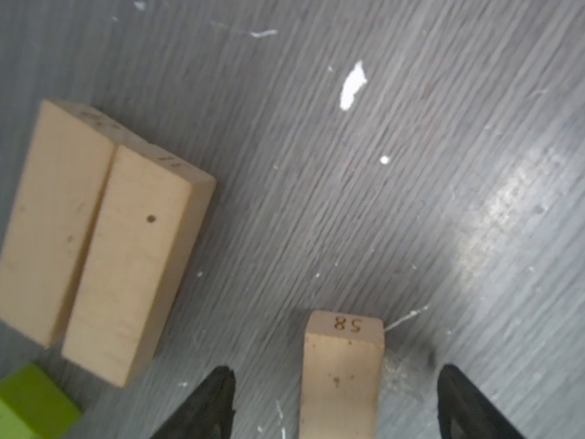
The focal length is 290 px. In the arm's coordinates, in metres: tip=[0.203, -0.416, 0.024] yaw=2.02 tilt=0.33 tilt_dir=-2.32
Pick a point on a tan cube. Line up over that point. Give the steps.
Tan cube: pixel (343, 339)
Going straight down, the gripper lands at: (330, 386)
Offset right in the image ≈ 0.005 m
Offset up in the image ≈ 0.018 m
Image right, in the arm's axes = (cos(yaw), sin(yaw)) = (cos(2.02), sin(2.02)) = (-0.434, 0.901)
Image up, in the arm's axes = (-sin(yaw), cos(yaw)) = (-0.901, -0.434)
Move = offset right × image right + offset up × image up = 0.005 × (-0.434, 0.901) + 0.018 × (-0.901, -0.434) = (-0.018, -0.003) m
Goal = tip + move = (0.203, -0.416) + (-0.018, -0.003) = (0.185, -0.419) m
Length of the move = √((-0.018)² + (-0.003)²) = 0.018 m
Already lined up (within 0.02 m)? 0.018 < 0.02, so yes
